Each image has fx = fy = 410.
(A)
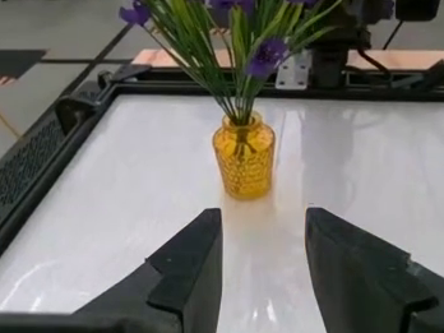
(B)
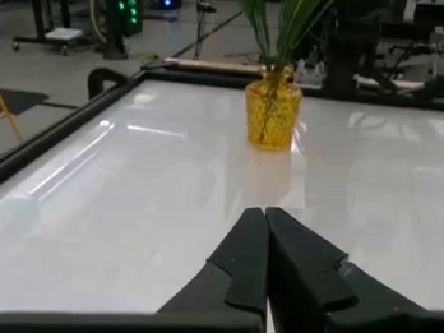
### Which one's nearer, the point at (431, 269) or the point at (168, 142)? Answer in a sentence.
Of the point at (431, 269) and the point at (168, 142), nearest the camera position is the point at (431, 269).

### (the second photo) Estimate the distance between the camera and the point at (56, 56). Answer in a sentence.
The point at (56, 56) lies at roughly 4.245 metres from the camera.

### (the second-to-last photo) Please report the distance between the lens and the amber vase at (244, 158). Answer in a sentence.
Along the camera's viewing axis, the amber vase at (244, 158) is 0.462 metres out.

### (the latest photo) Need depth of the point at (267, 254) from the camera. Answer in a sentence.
Judging by eye, the point at (267, 254) is 0.081 metres from the camera.

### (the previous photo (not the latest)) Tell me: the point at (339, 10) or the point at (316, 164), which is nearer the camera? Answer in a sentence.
In the comparison between the point at (339, 10) and the point at (316, 164), the closer to the camera is the point at (339, 10).

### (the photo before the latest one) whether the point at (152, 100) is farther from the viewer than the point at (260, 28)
yes

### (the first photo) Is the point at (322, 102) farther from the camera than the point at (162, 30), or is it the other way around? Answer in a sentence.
Measured from the camera, the farther of the point at (322, 102) and the point at (162, 30) is the point at (322, 102).

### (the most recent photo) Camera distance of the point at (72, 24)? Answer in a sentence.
From where the picture was taken, the point at (72, 24) is about 4.979 metres away.

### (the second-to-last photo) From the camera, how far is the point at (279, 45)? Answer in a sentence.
The image puts the point at (279, 45) at a depth of 0.299 metres.

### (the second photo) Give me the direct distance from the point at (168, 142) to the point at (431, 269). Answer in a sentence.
A string stretched from the point at (168, 142) to the point at (431, 269) would measure 0.349 metres.

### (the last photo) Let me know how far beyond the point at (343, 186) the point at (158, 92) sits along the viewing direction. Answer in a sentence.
The difference in camera distance, the point at (158, 92) minus the point at (343, 186), is 0.267 metres.

